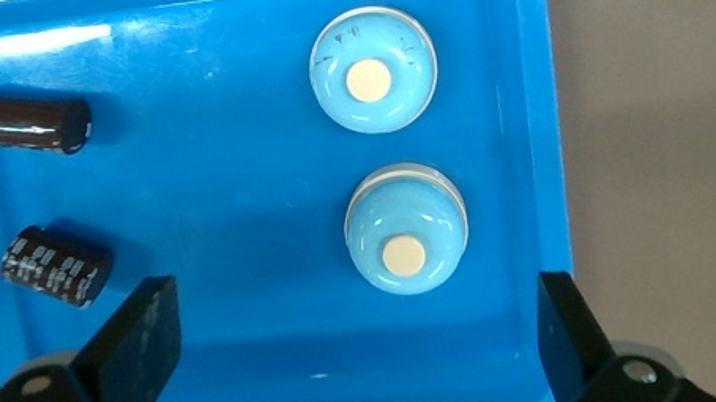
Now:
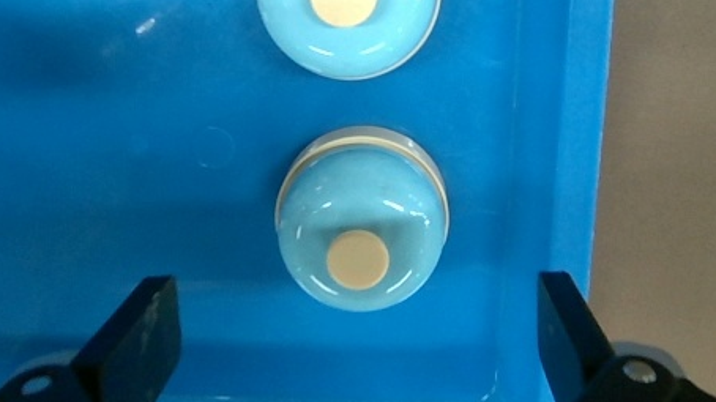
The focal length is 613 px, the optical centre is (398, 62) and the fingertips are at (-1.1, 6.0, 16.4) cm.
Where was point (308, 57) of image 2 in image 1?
[352, 123]
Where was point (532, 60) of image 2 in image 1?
[507, 102]
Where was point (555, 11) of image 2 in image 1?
[515, 69]
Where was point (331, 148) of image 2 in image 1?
[378, 182]
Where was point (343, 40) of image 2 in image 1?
[373, 108]
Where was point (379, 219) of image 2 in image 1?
[415, 227]
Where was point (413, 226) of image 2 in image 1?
[441, 229]
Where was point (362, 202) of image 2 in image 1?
[403, 217]
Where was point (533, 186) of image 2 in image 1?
[523, 190]
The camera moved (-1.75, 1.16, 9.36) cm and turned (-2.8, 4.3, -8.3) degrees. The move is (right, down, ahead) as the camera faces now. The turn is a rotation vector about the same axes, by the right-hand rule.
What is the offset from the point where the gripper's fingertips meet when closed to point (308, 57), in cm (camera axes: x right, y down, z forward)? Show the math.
Same point in image 1: (352, 123)
Lens distortion: small
With the camera's turn undone = (352, 123) rotated by (2.8, -4.3, 8.3) degrees = (300, 83)
Disparity in y = 83 − 57 = 26 px
Pixels from centre = 83 − 62 = 21 px
Depth = (focal length × move down − pixels from centre × move ahead) ÷ disparity = (613 × 1.16 − 21 × 9.36) ÷ 26 = (711.08 − 196.56) ÷ 26 = 514.52 ÷ 26 = 19.8 cm
Right of the camera = (x − centre x) × depth ÷ focal length = (308 − 398) × 19.8 ÷ 613 = -2.9 cm
Down from the camera = (y − centre y) × depth ÷ focal length = (57 − 62) × 19.8 ÷ 613 = -0.2 cm
From the fingertips = (right, down, depth) − fingertips = (-2.9, -0.2, 19.8) − (-1.1, 6.0, 16.4) = (-1.8, -6.2, 3.4) cm
Is that point where the fingertips would close? no
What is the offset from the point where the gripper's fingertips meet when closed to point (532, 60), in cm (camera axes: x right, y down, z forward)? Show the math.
Same point in image 1: (507, 102)
Lens distortion: small
With the camera's turn undone = (507, 102) rotated by (2.8, -4.3, 8.3) degrees = (455, 84)
Disparity in x = 455 − 532 = -77 px
Pixels from centre = 455 − 398 = 57 px
Depth = (focal length × move right − pixels from centre × move ahead) ÷ disparity = (613 × (-1.75) − 57 × 9.36) ÷ (-77) = (-1072.75 − 533.52) ÷ (-77) = -1606.27 ÷ (-77) = 20.9 cm
Right of the camera = (x − centre x) × depth ÷ focal length = (532 − 398) × 20.9 ÷ 613 = 4.6 cm
Down from the camera = (y − centre y) × depth ÷ focal length = (60 − 62) × 20.9 ÷ 613 = -0.1 cm
From the fingertips = (right, down, depth) − fingertips = (4.6, -0.1, 20.9) − (-1.1, 6.0, 16.4) = (5.7, -6.1, 4.5) cm
Is that point where the fingertips would close? no
